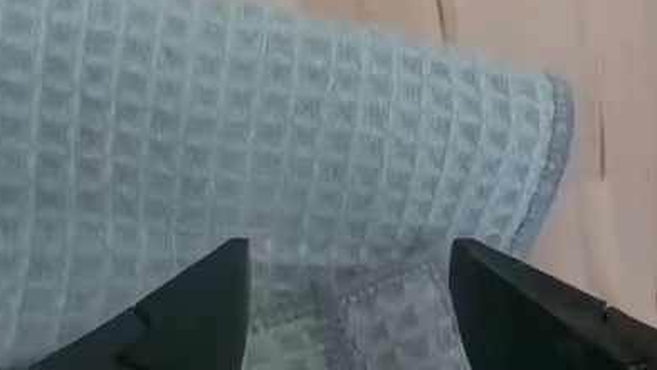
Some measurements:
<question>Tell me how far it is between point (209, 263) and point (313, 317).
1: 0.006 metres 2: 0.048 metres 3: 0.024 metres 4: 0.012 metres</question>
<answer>2: 0.048 metres</answer>
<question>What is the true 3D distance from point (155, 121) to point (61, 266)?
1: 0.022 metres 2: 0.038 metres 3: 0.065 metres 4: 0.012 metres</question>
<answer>2: 0.038 metres</answer>
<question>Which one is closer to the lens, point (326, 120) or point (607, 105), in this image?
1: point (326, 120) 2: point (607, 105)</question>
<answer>1: point (326, 120)</answer>
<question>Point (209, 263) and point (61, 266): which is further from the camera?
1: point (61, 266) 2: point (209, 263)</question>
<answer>1: point (61, 266)</answer>
